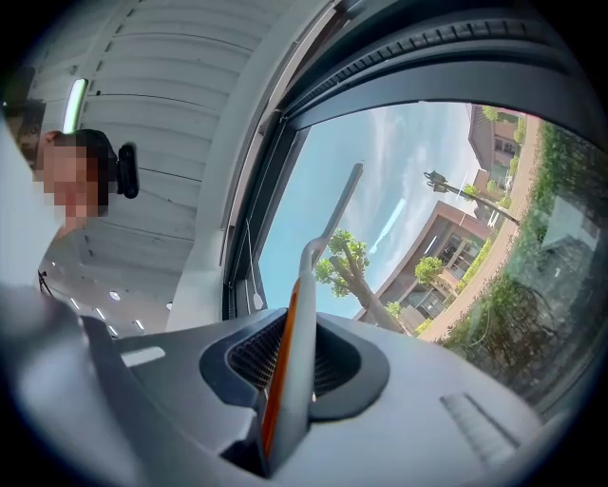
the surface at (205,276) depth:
722 millimeters
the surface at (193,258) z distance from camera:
786 millimeters
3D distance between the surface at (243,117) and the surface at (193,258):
1105 millimeters
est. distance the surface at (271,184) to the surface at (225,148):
877 millimeters
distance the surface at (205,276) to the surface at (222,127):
1158 millimeters
